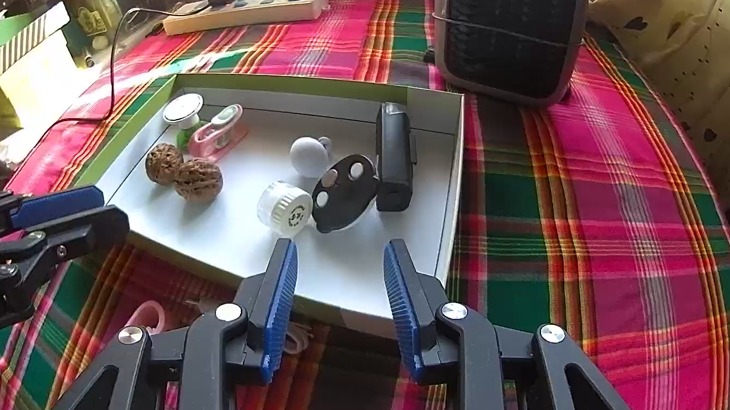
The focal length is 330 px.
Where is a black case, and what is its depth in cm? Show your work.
Pixel: (395, 159)
Endpoints: (377, 156), (412, 157)
Span in pixels = √((412 - 377)² + (157 - 156)²) = 35 px
True span ≈ 2.0 cm
Distance = focal length · true span / span in pixels = 330 · 2.0 / 35 = 18.9 cm
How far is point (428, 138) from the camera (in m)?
0.223
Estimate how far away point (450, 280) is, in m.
0.157
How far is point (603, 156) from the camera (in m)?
0.197
